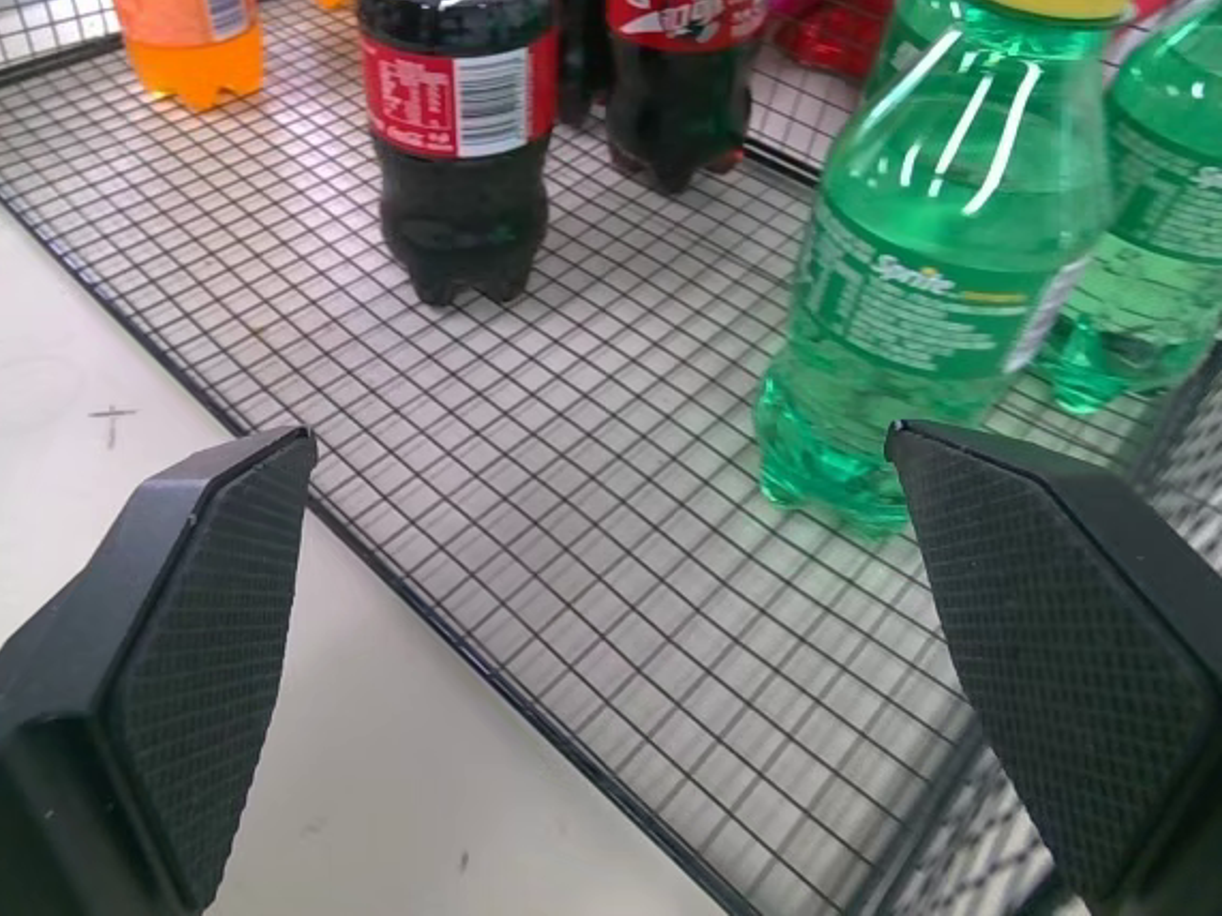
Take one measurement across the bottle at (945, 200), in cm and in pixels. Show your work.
True size: about 5.8 cm
Opposite edges: (824, 166), (1092, 242)
Size in the image = sqrt((1092 - 824)^2 + (242 - 166)^2) = 279 px
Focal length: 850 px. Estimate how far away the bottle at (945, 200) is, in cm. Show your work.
Depth = focal length * true size / size in the image = 850 * 5.8 / 279 = 17.7 cm
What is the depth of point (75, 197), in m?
0.350
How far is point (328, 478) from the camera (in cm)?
25.6
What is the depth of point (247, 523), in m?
0.079
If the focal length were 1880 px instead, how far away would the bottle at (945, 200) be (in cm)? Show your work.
Depth = focal length * true size / size in the image = 1880 * 5.8 / 279 = 39.1 cm
